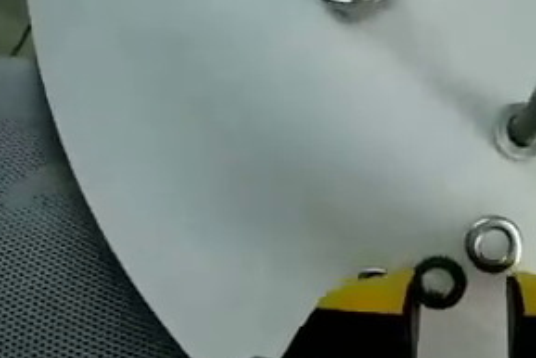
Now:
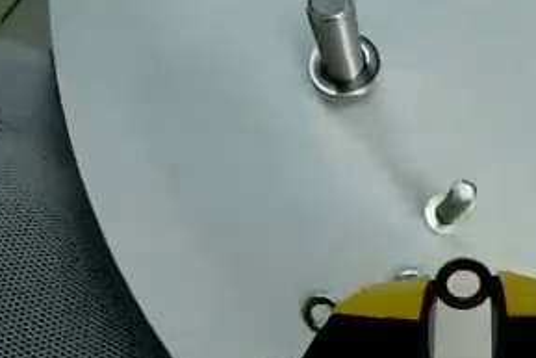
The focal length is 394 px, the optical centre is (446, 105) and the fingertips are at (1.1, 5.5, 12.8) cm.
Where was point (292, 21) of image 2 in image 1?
out of view
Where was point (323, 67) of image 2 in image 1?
out of view
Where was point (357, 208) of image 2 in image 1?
[397, 141]
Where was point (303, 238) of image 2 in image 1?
[331, 191]
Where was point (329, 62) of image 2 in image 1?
out of view
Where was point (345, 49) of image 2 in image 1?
out of view
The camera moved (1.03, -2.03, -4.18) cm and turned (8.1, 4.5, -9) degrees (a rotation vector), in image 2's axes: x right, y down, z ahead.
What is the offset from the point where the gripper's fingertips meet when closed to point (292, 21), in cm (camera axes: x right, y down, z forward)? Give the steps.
Same point in image 1: out of view, so can't triangulate
Estimated depth ≈ 21.7 cm
Right of the camera ≈ -9.2 cm
Down from the camera ≈ -5.0 cm
Offset = (right, down, depth) - fingertips = (-9.2, -5.0, 21.7) - (1.1, 5.5, 12.8) = (-10.3, -10.5, 8.9) cm
Would the fingertips close on that exact spot? no
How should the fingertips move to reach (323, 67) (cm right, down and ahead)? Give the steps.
Same point in image 1: out of view, so can't triangulate
Estimated depth ≈ 18.7 cm
Right of the camera ≈ -6.1 cm
Down from the camera ≈ -1.9 cm
Offset = (right, down, depth) - fingertips = (-6.1, -1.9, 18.7) - (1.1, 5.5, 12.8) = (-7.2, -7.4, 5.9) cm
Would the fingertips close on that exact spot? no
